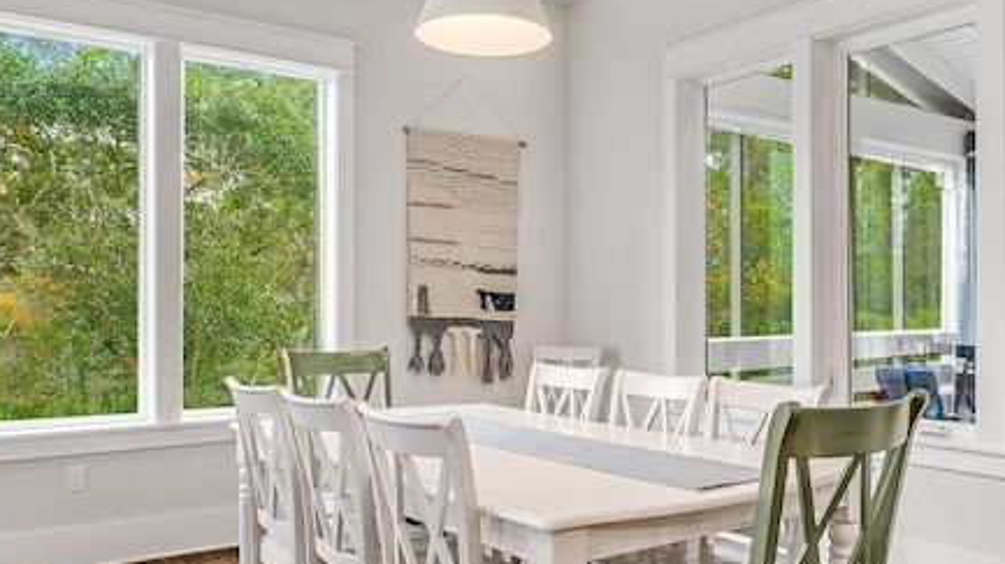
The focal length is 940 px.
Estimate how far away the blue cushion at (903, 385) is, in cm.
400.4
